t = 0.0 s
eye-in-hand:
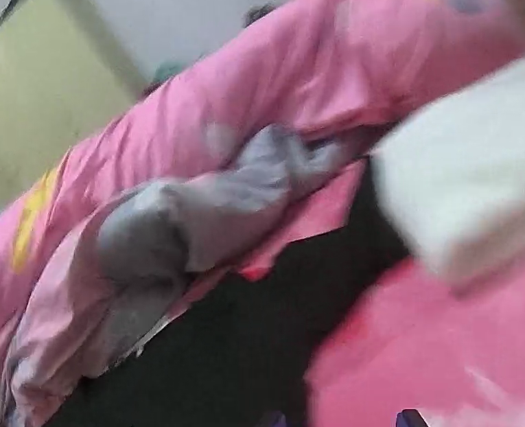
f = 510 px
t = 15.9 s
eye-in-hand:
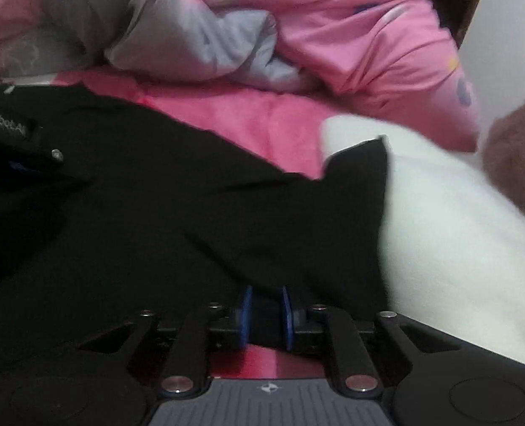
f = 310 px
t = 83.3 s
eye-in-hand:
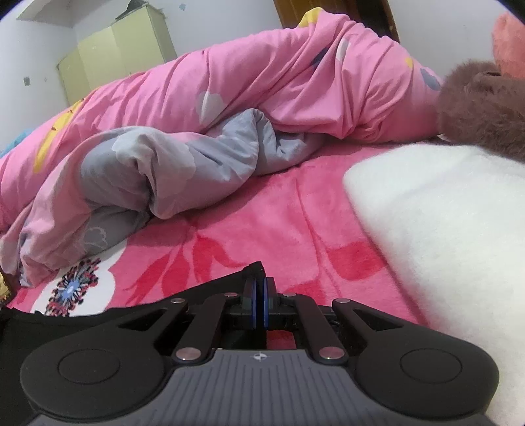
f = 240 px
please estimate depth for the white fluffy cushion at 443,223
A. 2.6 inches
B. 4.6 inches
B. 4.6 inches
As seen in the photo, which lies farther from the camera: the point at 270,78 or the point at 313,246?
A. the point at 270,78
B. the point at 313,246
A. the point at 270,78
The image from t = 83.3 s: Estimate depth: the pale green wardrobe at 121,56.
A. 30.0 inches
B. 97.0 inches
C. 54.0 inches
C. 54.0 inches
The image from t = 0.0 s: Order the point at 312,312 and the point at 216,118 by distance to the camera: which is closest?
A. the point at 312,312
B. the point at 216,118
A. the point at 312,312
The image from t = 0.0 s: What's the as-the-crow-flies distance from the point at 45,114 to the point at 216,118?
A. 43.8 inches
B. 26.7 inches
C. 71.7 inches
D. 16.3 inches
C. 71.7 inches
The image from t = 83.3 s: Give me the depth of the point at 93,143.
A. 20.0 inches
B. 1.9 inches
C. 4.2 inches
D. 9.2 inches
D. 9.2 inches
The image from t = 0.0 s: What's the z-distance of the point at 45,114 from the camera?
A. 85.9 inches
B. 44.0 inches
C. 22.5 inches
A. 85.9 inches
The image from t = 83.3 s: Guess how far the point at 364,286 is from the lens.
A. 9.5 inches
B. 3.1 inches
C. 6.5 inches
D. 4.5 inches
C. 6.5 inches
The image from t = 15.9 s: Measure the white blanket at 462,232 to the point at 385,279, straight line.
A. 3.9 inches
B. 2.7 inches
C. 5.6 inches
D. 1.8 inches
D. 1.8 inches
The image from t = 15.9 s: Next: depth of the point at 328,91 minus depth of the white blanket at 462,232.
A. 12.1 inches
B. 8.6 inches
A. 12.1 inches
